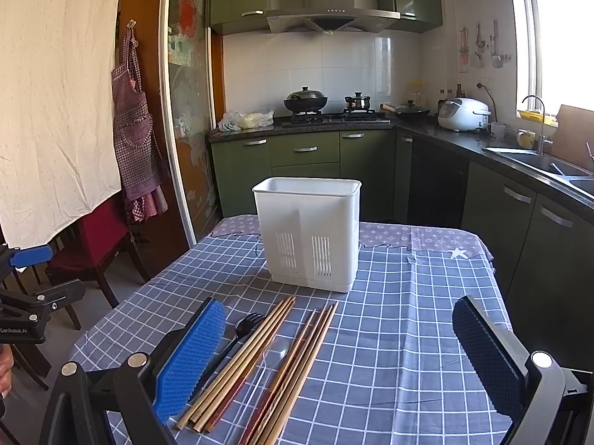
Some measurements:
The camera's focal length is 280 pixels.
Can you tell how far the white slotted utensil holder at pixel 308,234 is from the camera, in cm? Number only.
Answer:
37.8
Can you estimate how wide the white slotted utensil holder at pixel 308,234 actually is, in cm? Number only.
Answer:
14.3
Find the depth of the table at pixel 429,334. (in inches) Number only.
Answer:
12.9
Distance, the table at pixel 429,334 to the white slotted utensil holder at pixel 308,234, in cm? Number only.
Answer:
20.9
